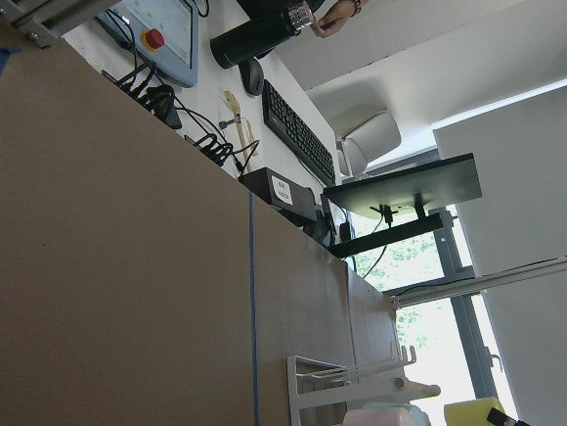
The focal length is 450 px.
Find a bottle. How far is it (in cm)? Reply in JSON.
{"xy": [261, 33], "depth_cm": 95.9}
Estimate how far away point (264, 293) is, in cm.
68.9
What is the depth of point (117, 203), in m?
0.47
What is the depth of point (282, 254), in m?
0.79
